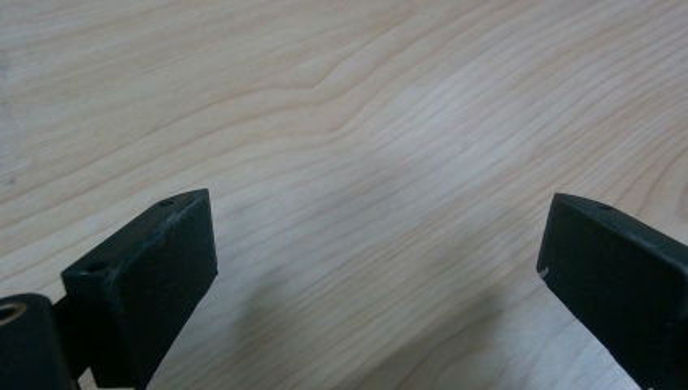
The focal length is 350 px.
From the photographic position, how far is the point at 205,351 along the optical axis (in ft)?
0.34

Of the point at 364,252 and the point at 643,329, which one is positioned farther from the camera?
the point at 364,252

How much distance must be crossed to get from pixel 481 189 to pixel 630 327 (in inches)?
2.57

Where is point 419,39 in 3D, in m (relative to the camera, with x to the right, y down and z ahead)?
(0.034, -0.071, 0.161)

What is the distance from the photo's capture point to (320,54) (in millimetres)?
158

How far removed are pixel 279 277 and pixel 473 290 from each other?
62mm

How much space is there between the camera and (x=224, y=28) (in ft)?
0.55

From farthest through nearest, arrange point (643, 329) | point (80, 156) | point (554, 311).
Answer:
point (80, 156) > point (554, 311) > point (643, 329)

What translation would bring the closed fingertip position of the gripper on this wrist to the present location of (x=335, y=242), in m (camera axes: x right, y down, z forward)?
(-0.013, 0.009, 0.005)

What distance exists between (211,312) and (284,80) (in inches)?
3.83

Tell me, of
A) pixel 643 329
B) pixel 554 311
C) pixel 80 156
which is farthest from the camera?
pixel 80 156

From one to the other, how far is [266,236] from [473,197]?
74 mm

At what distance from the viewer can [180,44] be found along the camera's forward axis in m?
0.16

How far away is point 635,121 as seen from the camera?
0.14 metres

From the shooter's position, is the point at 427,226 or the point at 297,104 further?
the point at 297,104

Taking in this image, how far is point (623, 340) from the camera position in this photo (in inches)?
2.73

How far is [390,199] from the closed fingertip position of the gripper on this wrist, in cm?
1.5

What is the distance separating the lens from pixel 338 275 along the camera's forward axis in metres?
0.11

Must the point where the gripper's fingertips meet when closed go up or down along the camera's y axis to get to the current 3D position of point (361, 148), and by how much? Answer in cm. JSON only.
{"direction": "up", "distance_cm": 2.5}

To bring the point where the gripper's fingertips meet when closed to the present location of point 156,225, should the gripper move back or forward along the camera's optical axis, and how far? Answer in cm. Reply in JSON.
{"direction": "back", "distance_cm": 4.4}

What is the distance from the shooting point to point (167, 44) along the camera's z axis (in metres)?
0.16

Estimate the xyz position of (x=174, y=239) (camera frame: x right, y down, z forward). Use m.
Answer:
(-0.035, 0.009, 0.073)

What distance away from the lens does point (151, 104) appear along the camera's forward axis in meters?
0.15

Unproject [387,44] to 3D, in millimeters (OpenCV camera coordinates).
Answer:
(19, -69, 160)

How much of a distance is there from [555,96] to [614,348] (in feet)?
0.35

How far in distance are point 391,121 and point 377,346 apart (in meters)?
0.08

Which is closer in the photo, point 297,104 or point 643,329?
point 643,329
